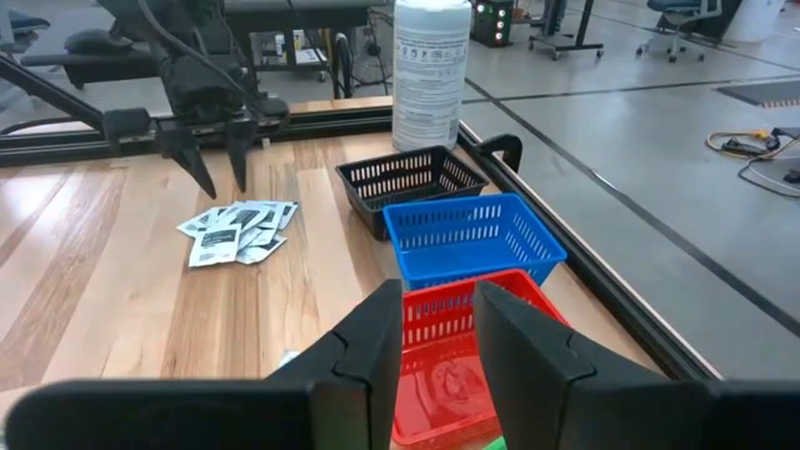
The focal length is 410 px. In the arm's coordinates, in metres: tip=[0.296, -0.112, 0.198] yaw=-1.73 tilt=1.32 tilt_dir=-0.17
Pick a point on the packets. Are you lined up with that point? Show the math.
Packets: at (238, 230)
Spot straight below the gripper: below the image
Gap right in the image ≈ -0.190 m
Gap up in the image ≈ 0.301 m
Image right, in the arm's axes = (cos(yaw), sin(yaw)) = (cos(-1.73), sin(-1.73)) = (-0.159, -0.987)
Image up, in the arm's axes = (-sin(yaw), cos(yaw)) = (0.987, -0.159)
Move = gap right · image right + gap up · image up = -0.190 · (-0.159, -0.987) + 0.301 · (0.987, -0.159) = (0.327, 0.140) m
Target = tip + move = (0.296, -0.112) + (0.327, 0.140) = (0.623, 0.028) m
Distance to move = √(0.327² + 0.140²) = 0.356 m
Lined up (within 0.02 m)? 0.356 ≥ 0.02, so no
